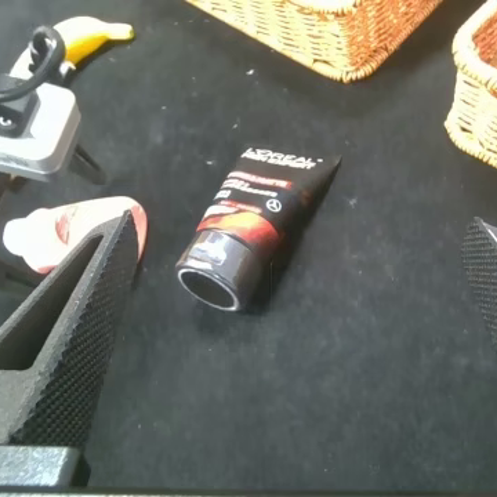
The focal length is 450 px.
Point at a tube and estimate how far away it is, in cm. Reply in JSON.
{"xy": [274, 185], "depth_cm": 29.2}
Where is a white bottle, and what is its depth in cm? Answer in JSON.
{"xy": [43, 235], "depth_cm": 32.8}
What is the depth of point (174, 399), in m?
0.277
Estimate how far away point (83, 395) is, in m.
0.091
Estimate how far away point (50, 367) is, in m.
0.080
